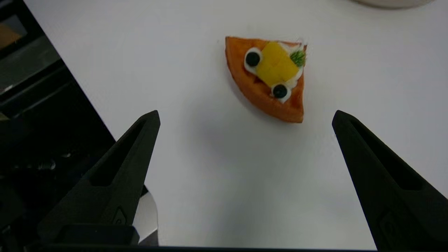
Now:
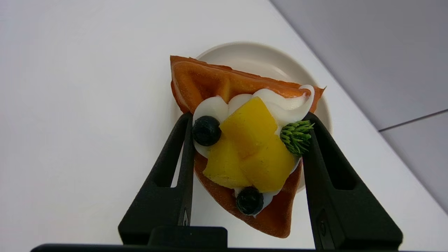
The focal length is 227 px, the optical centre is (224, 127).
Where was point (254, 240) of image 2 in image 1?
[379, 60]
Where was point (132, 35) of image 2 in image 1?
out of view
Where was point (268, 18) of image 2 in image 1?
out of view
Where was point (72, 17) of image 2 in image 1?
out of view
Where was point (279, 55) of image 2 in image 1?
out of view
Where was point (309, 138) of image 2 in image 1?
on the gripper
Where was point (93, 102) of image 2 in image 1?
out of view
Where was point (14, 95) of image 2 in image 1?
out of view
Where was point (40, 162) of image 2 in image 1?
out of view
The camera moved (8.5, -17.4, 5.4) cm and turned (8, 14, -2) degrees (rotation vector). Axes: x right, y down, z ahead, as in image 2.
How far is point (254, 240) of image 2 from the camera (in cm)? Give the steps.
In image 1: (379, 60)
Lens distortion: small
Corrected for the turn = (379, 60) rotated by (-8, -14, 2) degrees = (307, 103)
Parallax in y = 103 - 240 = -137 px
Pixels from centre = 103 - 127 = -24 px
Depth = (focal length · move down - pixels from centre · move ahead) / parallax = (227 · (-17.4) - (-24) · 5.4) / (-137) = (-3949.8 - (-129.6)) / (-137) = -3820.2 / (-137) = 27.9 cm
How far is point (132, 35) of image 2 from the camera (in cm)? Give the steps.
In image 1: out of view, so can't triangulate
Depth by eye ≈ 33.4 cm
